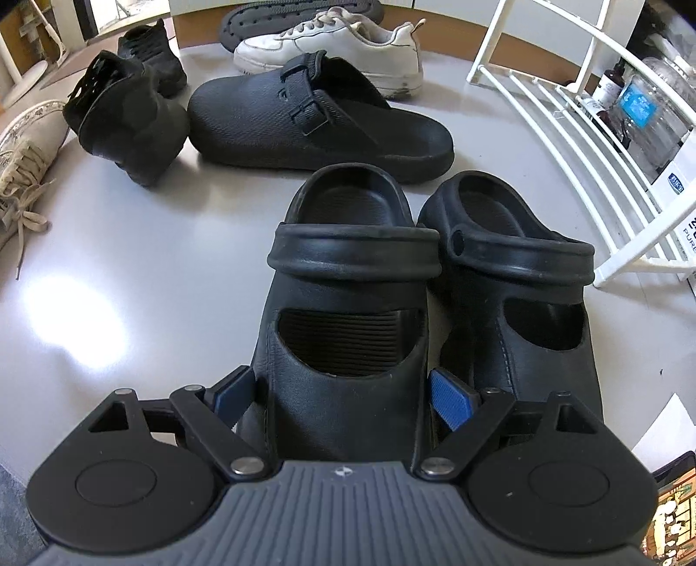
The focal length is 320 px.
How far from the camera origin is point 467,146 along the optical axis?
1.146ft

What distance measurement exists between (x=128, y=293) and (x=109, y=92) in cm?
18.6

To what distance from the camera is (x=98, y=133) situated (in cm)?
19.7

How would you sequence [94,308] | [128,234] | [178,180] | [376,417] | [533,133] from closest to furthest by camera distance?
[376,417], [94,308], [128,234], [178,180], [533,133]

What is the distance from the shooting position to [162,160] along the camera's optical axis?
0.250 metres

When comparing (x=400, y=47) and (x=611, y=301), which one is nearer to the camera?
(x=611, y=301)

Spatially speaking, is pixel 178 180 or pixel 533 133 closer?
pixel 178 180

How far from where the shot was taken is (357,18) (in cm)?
32.6

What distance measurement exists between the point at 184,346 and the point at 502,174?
0.374m

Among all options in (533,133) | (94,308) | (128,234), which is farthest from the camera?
(533,133)

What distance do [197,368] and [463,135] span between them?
395 millimetres

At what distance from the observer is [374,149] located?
269mm

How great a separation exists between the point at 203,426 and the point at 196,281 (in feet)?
0.657

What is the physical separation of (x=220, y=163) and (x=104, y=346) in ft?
0.710

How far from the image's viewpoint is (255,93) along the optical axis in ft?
0.857

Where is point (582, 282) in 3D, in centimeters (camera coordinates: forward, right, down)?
(14.4, 13.2, -0.7)

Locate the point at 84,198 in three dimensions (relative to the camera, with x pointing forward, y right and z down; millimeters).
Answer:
(283, -315, -118)

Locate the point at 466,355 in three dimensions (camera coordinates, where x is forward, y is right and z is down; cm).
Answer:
(18.4, 7.3, 3.6)

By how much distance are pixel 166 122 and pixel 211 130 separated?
4.8cm

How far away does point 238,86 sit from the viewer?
27.0cm

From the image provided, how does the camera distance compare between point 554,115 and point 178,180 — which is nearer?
point 178,180

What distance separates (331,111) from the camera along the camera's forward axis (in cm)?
24.2

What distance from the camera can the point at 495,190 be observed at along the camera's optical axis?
0.795 ft
